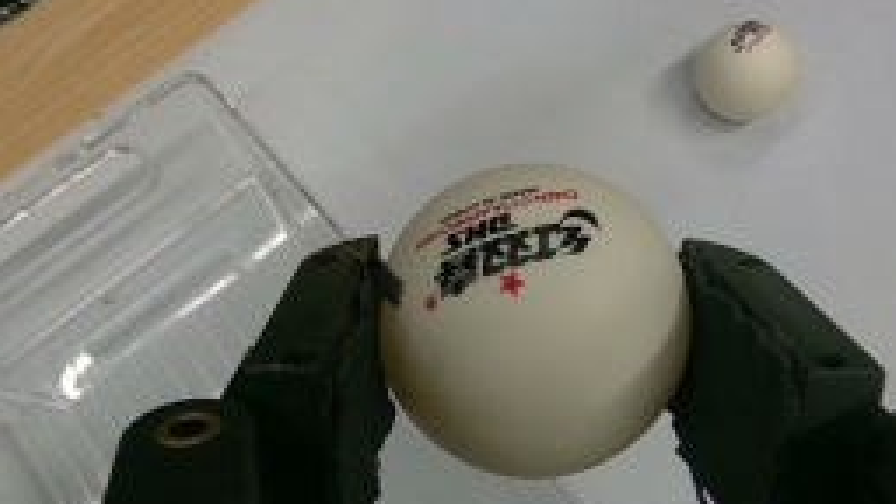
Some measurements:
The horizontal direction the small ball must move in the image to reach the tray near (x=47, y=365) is left.
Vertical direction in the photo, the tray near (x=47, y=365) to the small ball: up.
